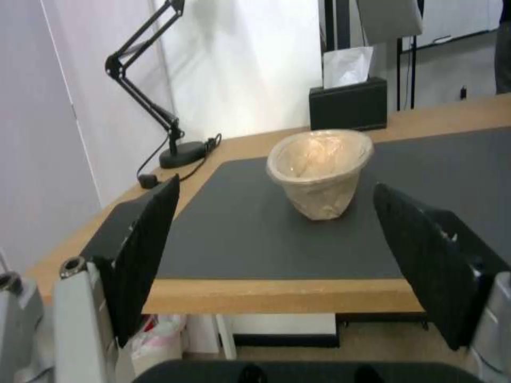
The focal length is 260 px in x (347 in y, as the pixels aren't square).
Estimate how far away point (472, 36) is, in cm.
238.8
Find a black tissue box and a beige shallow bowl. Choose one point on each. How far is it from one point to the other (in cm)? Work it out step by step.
Black tissue box: at (355, 107), depth ≈ 67.8 cm
Beige shallow bowl: at (316, 165), depth ≈ 45.0 cm
Difference in the image plane ≈ 20.5 cm
Depth difference = 67.8 − 45.0 = 22.8 cm
Total distance = √(difference in the image plane² + depth difference²) = √(20.5² + 22.8²) = 30.7 cm
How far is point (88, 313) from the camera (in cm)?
6.4
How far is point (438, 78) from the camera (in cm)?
255.0
